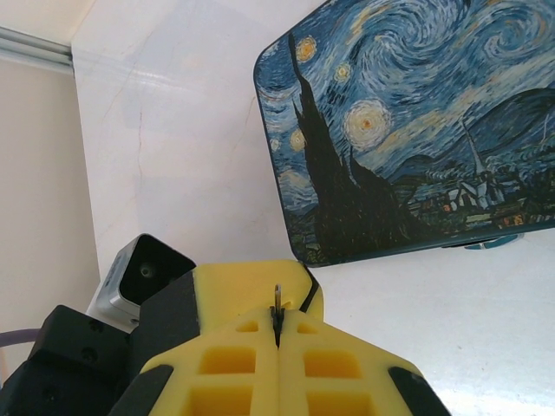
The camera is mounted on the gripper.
Prompt: From where the camera sits, does the key @ (277,295) lie nearer than the point at (244,32)?
Response: Yes.

Prompt: How far does the point at (235,24) lie from the point of view of this shot?
Response: 321 mm.

Prompt: So how far away from us is the point at (84,22) in this picture?
Response: 563 mm.

Prompt: Along the viewing direction, how far away is the point at (187,185)?
Response: 381 mm.

Prompt: Please report the distance between the lens and the point at (185,287).
Response: 117 mm.

Prompt: How far from the point at (154,175) is the point at (244,32)?
Response: 208 mm.

